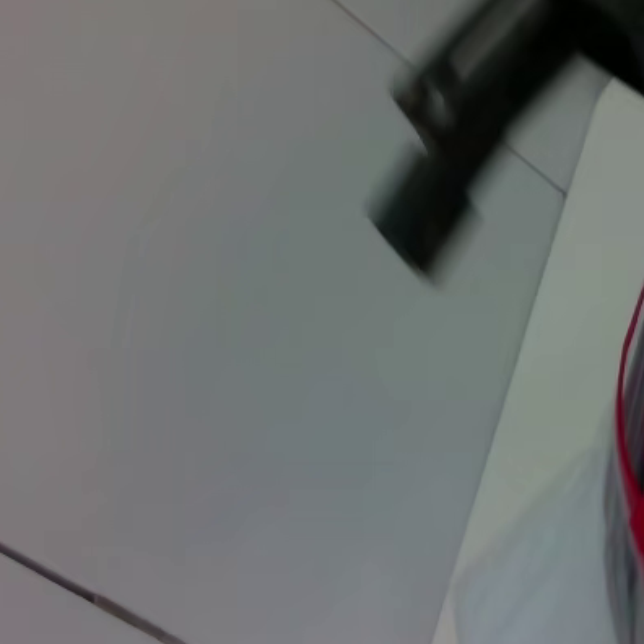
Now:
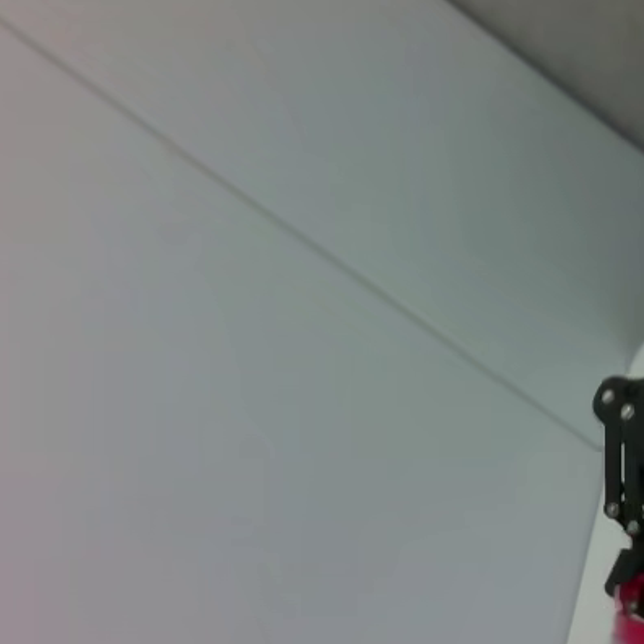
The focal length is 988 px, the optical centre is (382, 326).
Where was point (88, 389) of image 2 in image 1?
out of view
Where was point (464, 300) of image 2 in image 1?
[421, 10]
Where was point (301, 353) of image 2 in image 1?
[235, 49]
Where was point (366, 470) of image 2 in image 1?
[308, 184]
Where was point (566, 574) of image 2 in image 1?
[516, 307]
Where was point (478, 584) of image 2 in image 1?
[425, 310]
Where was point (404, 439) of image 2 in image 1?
[350, 156]
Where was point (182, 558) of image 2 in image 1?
[99, 258]
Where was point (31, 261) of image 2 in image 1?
out of view
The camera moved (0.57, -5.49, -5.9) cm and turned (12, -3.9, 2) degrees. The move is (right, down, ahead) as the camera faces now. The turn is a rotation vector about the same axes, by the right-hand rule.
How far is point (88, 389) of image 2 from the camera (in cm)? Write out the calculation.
In image 1: out of view, so can't triangulate
Depth by eye ~ 57.6 cm
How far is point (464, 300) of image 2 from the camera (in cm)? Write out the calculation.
In image 1: (421, 10)
Lens distortion: small
Corrected for the turn = (421, 10) rotated by (-12, 3.9, -2) degrees = (479, 224)
Disparity in y = 224 - 300 = -76 px
Pixels from centre = 224 - 326 = -102 px
Depth = (focal length * move down - pixels from centre * move ahead) / disparity = (988 * (-5.49) - (-102) * (-5.9)) / (-76) = (-5424.12 - 601.8) / (-76) = -6025.92 / (-76) = 79.3 cm
